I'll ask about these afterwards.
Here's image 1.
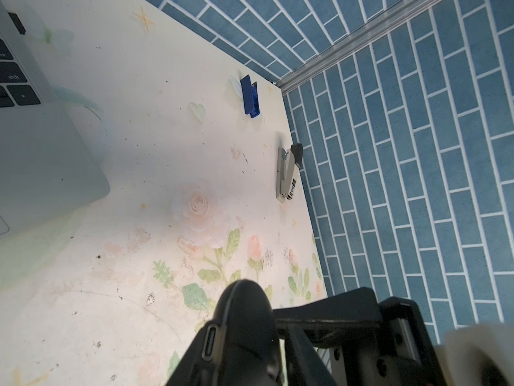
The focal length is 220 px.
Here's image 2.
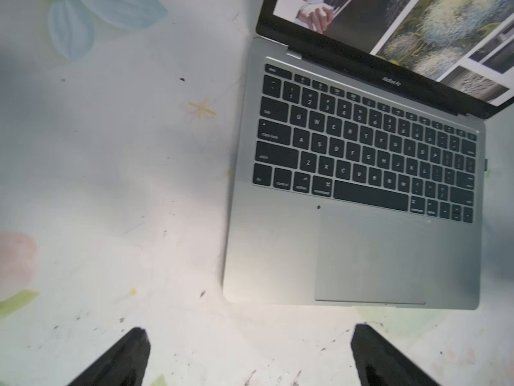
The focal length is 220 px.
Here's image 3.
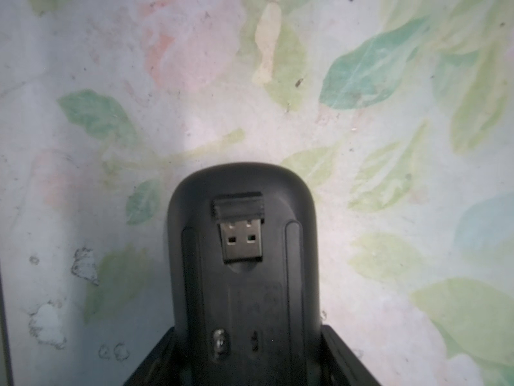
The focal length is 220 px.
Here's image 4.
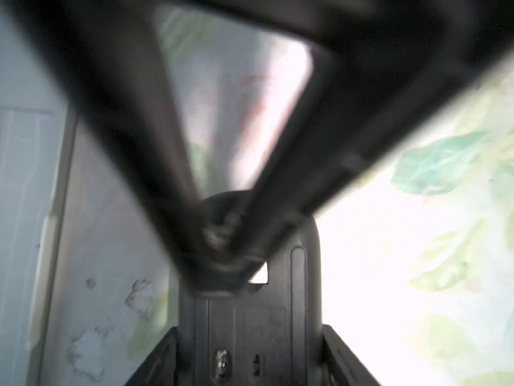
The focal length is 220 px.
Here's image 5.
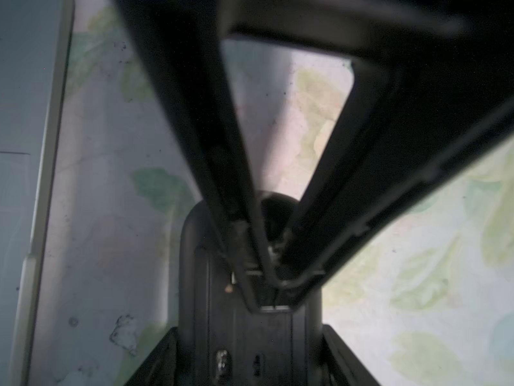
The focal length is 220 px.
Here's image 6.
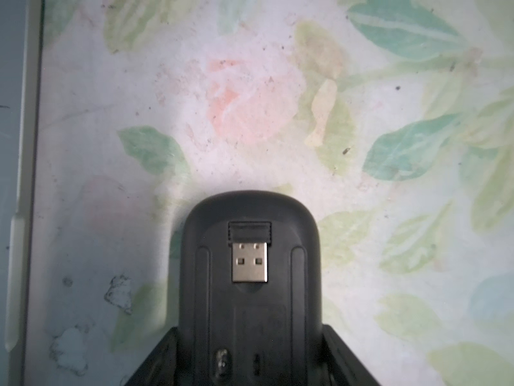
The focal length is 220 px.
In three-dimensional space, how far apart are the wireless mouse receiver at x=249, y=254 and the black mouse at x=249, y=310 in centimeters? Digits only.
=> 1.8
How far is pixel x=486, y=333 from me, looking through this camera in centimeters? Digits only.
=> 10.2
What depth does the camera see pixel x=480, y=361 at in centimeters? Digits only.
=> 10.1
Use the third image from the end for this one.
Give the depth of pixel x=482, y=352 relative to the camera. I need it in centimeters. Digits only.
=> 9.4
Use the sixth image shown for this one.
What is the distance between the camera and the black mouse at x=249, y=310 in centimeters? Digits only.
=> 7.2
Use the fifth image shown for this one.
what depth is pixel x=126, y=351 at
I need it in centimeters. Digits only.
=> 9.1
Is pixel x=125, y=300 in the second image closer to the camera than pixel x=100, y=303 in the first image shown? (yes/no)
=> Yes.
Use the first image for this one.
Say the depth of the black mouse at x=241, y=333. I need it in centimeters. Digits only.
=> 8.3
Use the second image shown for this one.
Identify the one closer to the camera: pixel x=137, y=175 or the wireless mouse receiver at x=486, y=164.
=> pixel x=137, y=175
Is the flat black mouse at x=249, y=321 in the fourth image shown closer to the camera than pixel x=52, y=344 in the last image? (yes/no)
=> Yes.
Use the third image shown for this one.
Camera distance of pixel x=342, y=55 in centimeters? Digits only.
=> 9.1
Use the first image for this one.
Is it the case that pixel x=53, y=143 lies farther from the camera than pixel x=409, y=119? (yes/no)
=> No.
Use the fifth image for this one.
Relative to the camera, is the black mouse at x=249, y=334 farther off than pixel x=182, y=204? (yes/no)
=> No.
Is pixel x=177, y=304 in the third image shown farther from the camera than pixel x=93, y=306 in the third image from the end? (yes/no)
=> No.
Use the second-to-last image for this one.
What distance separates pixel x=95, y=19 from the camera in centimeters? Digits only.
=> 11.0
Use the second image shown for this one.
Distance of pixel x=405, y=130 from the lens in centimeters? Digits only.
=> 24.9
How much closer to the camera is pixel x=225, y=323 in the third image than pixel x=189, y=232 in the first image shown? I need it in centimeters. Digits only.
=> 24.2
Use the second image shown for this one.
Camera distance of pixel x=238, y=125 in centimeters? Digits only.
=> 19.9
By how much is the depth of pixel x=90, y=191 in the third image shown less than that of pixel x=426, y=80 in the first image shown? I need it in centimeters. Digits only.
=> 44.7
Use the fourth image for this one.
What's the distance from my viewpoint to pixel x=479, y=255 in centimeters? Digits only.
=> 9.8
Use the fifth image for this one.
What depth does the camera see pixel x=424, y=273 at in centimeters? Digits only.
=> 10.0
